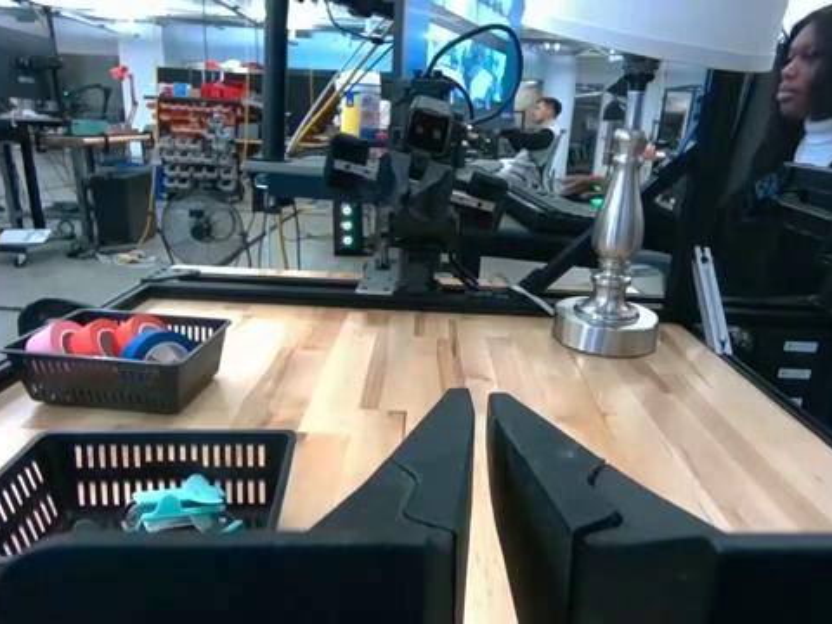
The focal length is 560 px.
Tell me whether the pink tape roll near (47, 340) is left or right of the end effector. left
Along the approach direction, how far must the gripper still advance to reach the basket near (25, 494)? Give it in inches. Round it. 5 inches
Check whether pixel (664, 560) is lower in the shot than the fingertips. yes
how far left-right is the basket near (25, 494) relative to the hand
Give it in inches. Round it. left 8 inches
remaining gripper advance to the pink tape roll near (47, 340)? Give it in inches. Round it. 10 inches
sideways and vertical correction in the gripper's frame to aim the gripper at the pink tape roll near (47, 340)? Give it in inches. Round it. left 11 inches, then down 4 inches
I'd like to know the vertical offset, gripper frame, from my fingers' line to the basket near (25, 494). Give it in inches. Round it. down 5 inches
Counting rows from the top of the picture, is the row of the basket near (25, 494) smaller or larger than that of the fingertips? larger
